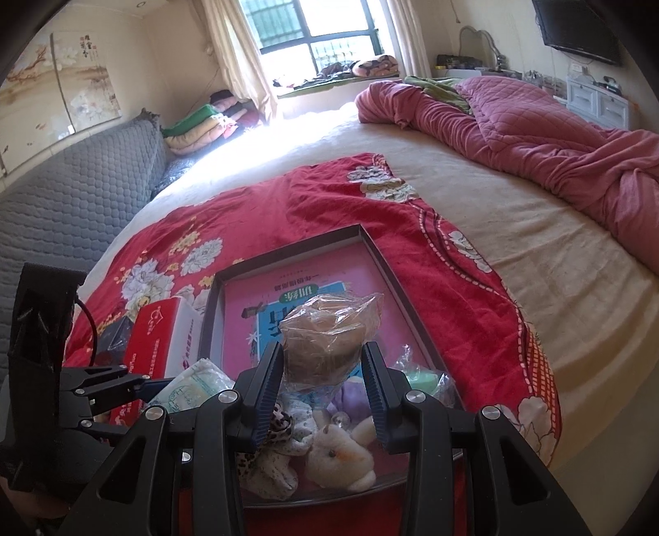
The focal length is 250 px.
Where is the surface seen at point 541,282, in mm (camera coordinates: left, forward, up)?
(-264, 226, 0)

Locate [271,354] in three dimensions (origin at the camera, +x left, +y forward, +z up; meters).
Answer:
(0.023, 0.106, -0.031)

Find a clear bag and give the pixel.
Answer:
(323, 338)

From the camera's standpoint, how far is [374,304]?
138mm

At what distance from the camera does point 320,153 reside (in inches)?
29.06

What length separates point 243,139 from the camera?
1.448 metres

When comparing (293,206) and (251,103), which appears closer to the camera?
(293,206)

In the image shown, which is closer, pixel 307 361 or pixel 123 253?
pixel 307 361

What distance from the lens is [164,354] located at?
0.644 feet

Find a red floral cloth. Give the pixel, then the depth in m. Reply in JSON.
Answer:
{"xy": [330, 198], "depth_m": 0.440}

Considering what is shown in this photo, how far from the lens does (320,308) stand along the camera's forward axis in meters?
0.135

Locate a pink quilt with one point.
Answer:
(536,136)

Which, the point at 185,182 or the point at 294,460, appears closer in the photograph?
the point at 294,460

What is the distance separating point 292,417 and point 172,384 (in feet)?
0.311

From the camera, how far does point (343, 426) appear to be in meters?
0.165

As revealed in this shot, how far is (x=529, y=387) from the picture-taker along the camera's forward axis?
15.2 cm

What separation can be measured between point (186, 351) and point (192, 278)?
0.745 ft

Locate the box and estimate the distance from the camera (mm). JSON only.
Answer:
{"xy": [288, 248], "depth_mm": 350}

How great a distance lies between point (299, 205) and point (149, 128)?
174.8 cm

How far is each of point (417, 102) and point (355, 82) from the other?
7.097ft

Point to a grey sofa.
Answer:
(74,186)

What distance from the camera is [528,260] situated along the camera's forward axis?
0.253 m
